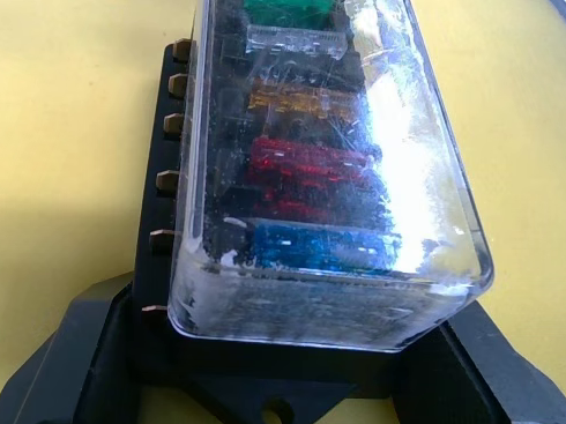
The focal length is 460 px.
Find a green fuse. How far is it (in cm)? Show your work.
Pixel: (287, 6)
Endpoints: (244, 1), (333, 9)
Span in pixels = √((333 − 244)² + (9 − 1)²) = 89 px
Physical span ≈ 1.8 cm
Depth = focal length × physical span / span in pixels = 460 × 1.8 / 89 = 9.3 cm
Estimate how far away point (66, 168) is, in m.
0.116
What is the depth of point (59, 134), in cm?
12.2
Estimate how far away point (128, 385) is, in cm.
7.7
